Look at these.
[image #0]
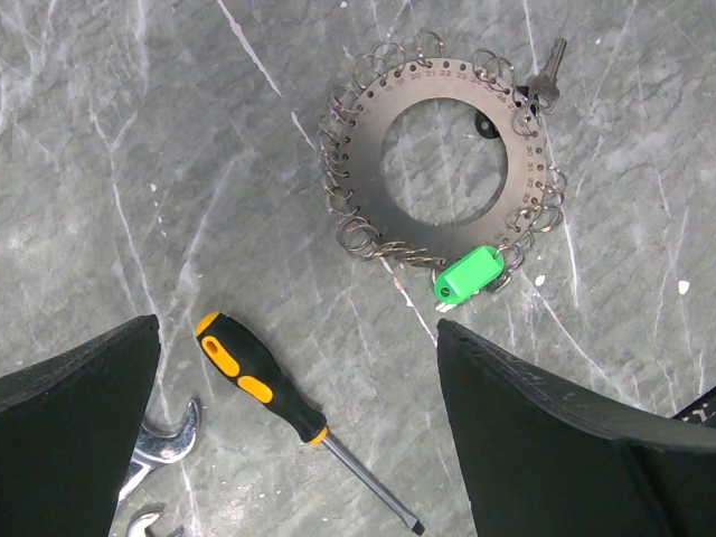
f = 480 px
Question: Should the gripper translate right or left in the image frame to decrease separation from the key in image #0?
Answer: Right.

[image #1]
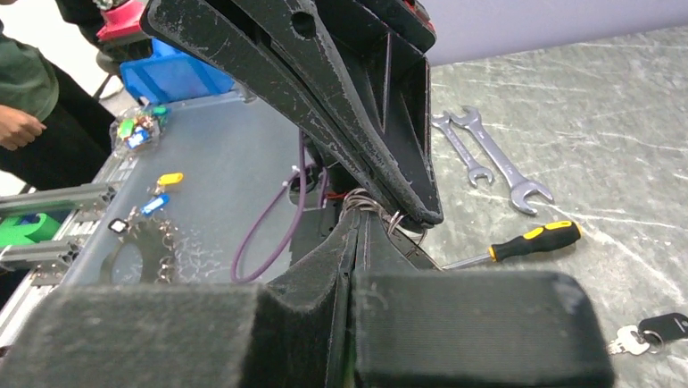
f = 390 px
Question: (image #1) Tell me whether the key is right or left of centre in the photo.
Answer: Right.

